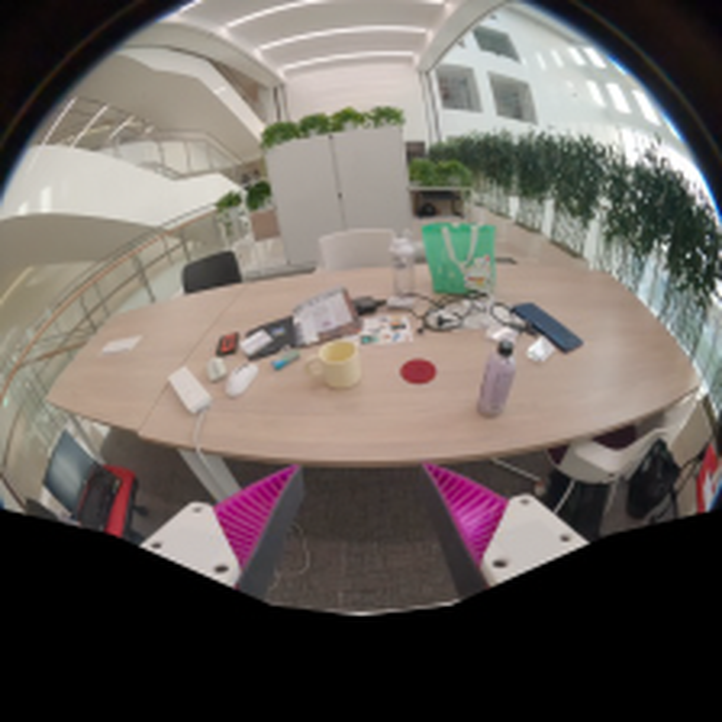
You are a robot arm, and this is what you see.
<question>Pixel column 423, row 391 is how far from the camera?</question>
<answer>About 65.1 cm</answer>
